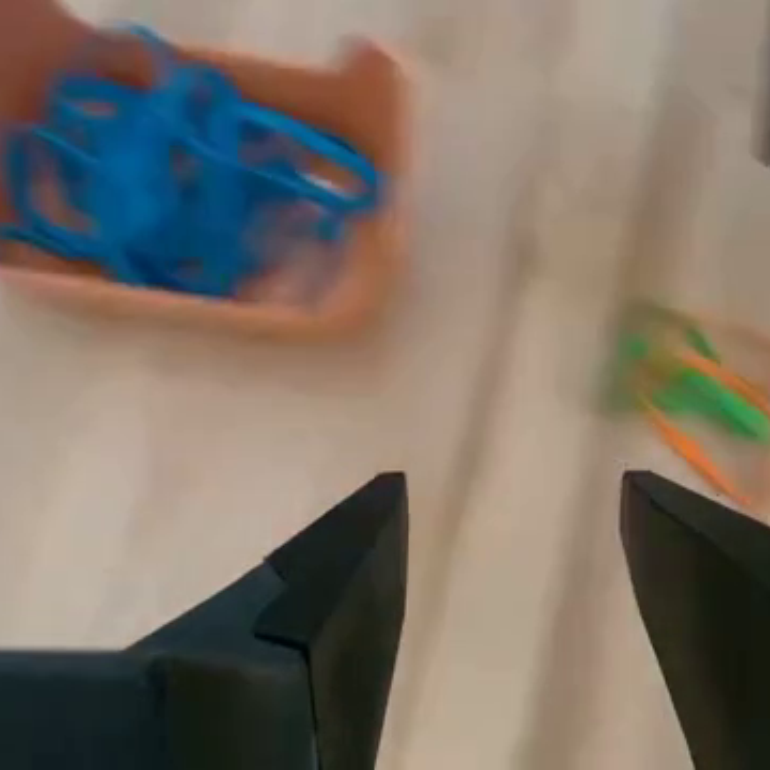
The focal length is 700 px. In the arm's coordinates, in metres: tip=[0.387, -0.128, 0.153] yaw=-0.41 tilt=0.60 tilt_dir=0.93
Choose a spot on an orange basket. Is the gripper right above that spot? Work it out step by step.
Orange basket: pixel (336, 300)
Going straight down, the gripper lands at: (414, 540)
Error right in the picture ≈ -0.031 m
Error up in the picture ≈ 0.090 m
Picture right, in the arm's axes = (cos(yaw), sin(yaw)) = (cos(-0.41), sin(-0.41)) = (0.917, -0.399)
Picture up, in the arm's axes = (-sin(yaw), cos(yaw)) = (0.399, 0.917)
Move = error right * picture right + error up * picture up = -0.031 * (0.917, -0.399) + 0.090 * (0.399, 0.917) = (0.007, 0.095) m
New position = tip + move = (0.387, -0.128) + (0.007, 0.095) = (0.394, -0.033) m
Length of the move = sqrt(0.007^2 + 0.095^2) = 0.095 m
Lined up (within 0.02 m)? 0.095 >= 0.02, so no
